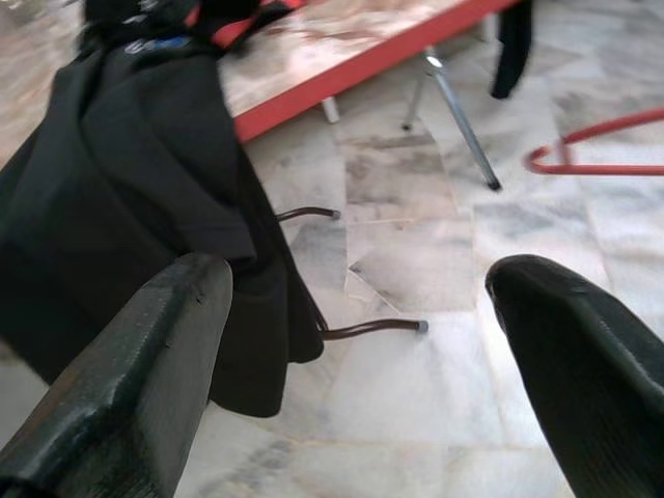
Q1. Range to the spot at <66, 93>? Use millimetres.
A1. 324

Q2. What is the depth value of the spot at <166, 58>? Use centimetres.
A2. 31.5

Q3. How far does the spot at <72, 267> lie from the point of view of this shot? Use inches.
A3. 10.6

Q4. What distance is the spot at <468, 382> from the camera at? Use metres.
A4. 0.847

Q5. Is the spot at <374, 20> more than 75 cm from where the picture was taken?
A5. no

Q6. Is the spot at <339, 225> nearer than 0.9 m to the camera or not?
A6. no

